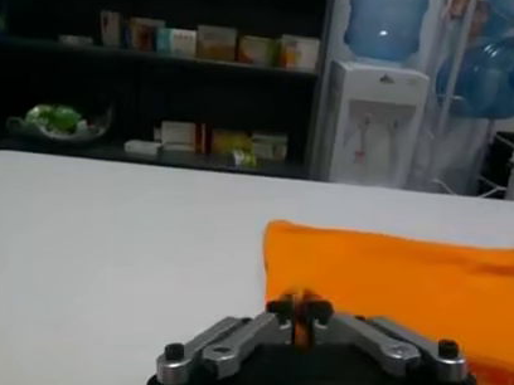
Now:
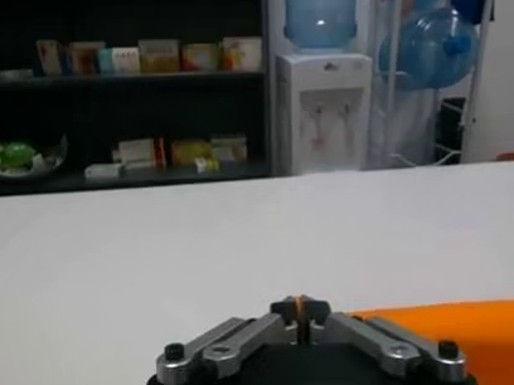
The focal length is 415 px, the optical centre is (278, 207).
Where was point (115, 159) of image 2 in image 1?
[156, 137]
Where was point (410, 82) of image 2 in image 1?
[465, 108]
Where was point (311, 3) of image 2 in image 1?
[377, 12]
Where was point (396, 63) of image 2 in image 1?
[454, 86]
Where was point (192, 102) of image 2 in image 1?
[240, 94]
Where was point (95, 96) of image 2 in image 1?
[147, 73]
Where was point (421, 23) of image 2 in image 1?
[488, 49]
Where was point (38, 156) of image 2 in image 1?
[83, 122]
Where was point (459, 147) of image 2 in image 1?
[505, 184]
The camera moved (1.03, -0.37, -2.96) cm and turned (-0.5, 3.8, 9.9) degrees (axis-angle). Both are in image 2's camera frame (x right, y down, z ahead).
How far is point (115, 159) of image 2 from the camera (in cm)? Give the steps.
In image 1: (156, 137)
Lens distortion: small
Without the rotation = (156, 137) rotated by (0.5, -3.8, -9.9) degrees = (115, 157)
Shift in y = 157 - 159 = -2 px, too small to triangulate
Estimated depth ≈ 170.9 cm
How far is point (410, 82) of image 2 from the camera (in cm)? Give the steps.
In image 1: (465, 108)
Lens distortion: small
Without the rotation = (465, 108) rotated by (0.5, -3.8, -9.9) degrees = (414, 79)
Shift in x = 414 - 410 = 4 px, too small to triangulate
Estimated depth ≈ 156.7 cm
